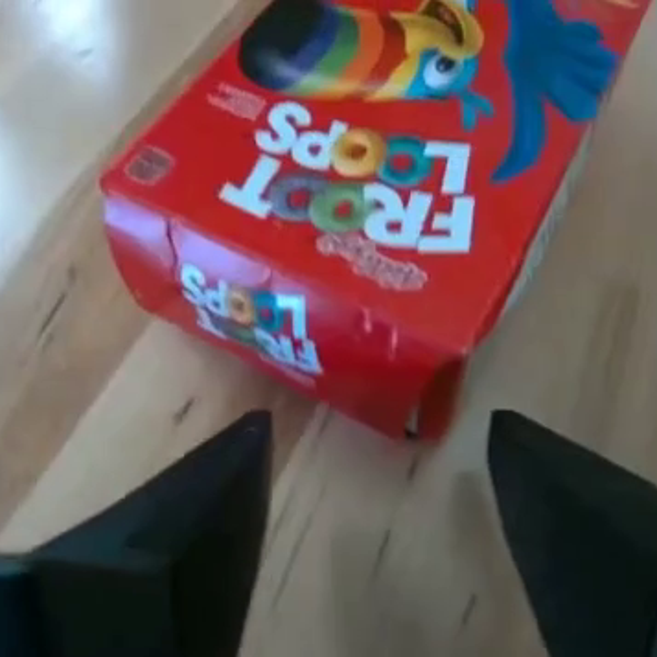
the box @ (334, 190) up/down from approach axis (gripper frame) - 44 mm up.
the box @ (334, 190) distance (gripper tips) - 46 mm.
